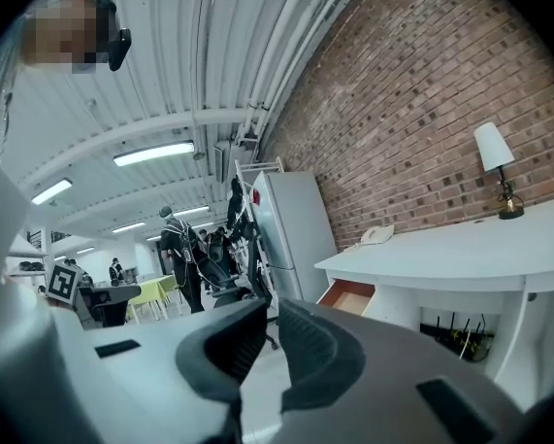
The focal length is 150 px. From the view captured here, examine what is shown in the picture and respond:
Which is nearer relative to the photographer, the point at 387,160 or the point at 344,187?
the point at 387,160

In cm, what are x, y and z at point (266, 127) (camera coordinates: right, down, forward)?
(-16.5, -151.0, 213.6)

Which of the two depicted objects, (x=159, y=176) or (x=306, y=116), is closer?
(x=306, y=116)

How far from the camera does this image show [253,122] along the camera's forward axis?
193.0 centimetres

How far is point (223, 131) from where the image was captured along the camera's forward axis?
213.4cm

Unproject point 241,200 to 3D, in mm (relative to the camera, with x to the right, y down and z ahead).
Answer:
(-520, -312, 2090)

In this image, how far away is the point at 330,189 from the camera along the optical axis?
132.7 centimetres

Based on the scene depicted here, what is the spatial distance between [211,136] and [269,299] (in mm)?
2527

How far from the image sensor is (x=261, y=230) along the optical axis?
4.888 ft

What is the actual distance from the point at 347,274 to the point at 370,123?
992mm

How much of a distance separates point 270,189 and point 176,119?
161.0 cm

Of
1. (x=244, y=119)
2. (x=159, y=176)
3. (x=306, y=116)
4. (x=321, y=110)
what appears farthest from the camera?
(x=159, y=176)

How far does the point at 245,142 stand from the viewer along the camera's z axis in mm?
2222

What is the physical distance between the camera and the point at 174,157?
2.256 metres

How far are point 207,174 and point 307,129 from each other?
2.645 meters

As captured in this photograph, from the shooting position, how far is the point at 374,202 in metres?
0.961

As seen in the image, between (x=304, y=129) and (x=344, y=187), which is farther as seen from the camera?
(x=304, y=129)

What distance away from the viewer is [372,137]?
84.1 cm

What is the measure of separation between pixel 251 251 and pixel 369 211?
1.004m

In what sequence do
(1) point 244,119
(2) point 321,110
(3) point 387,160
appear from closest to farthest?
1. (3) point 387,160
2. (2) point 321,110
3. (1) point 244,119

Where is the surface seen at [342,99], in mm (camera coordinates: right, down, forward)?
(523, -970, 923)

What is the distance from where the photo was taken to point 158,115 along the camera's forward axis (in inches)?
52.92

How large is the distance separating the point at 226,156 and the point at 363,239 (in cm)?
247.5
